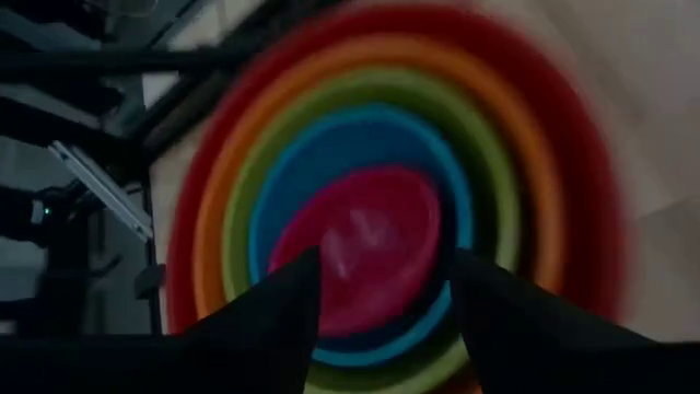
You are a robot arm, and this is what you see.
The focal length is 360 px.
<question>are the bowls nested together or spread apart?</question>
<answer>nested together</answer>
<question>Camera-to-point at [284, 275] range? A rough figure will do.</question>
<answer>0.08 metres</answer>
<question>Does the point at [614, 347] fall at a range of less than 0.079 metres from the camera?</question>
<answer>yes</answer>
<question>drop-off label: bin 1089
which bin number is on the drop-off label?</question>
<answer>bin 1089</answer>
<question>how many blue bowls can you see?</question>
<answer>one</answer>
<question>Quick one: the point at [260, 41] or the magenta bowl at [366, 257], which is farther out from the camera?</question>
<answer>the point at [260, 41]</answer>
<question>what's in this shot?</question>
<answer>A dim, blurry view down onto a nested stack of colourful bowls in red, orange, green, blue and pink, with dark gripper fingers at the bottom edge and dark equipment on the left.</answer>
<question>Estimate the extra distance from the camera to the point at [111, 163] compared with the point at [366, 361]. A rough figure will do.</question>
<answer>0.25 metres</answer>
